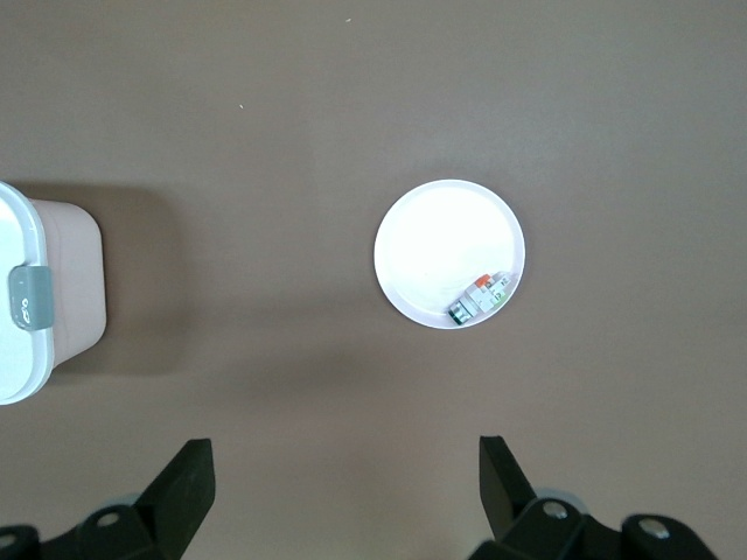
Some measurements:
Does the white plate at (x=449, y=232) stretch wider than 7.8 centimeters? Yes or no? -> yes
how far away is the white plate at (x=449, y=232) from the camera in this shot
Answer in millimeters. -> ~566 millimeters
